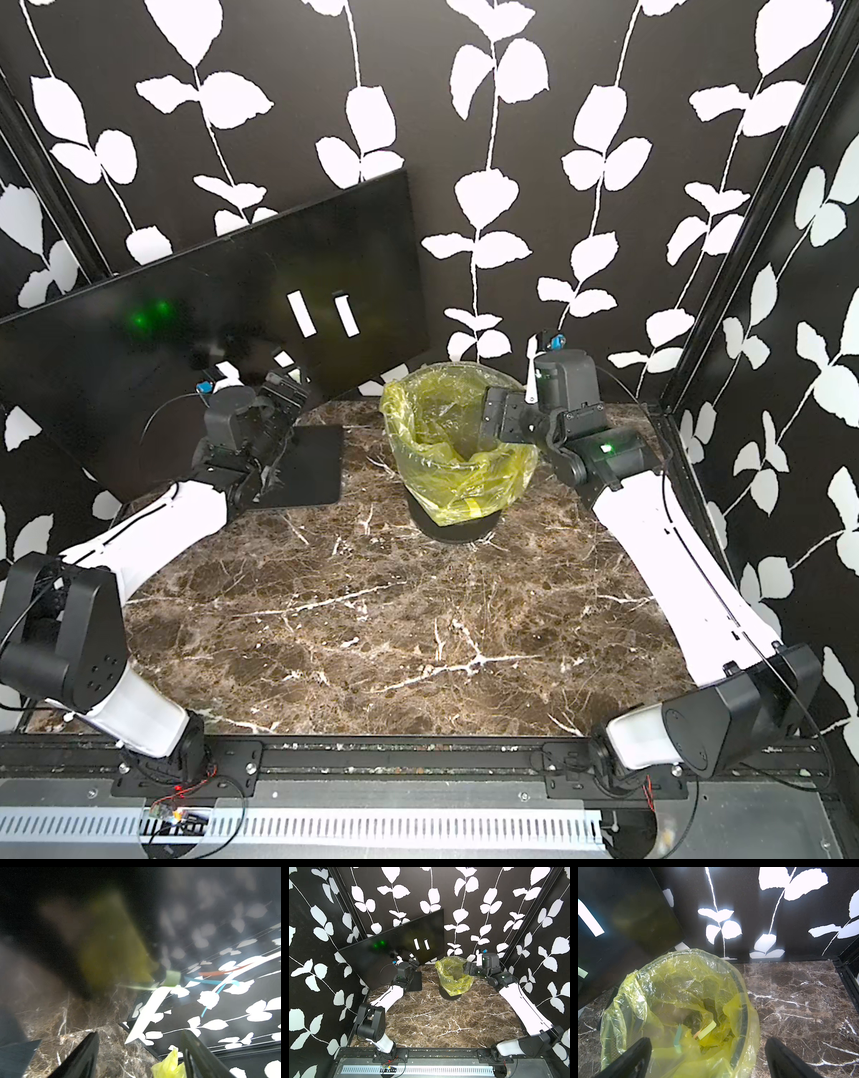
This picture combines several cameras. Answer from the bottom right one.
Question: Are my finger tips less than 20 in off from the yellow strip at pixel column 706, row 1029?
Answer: yes

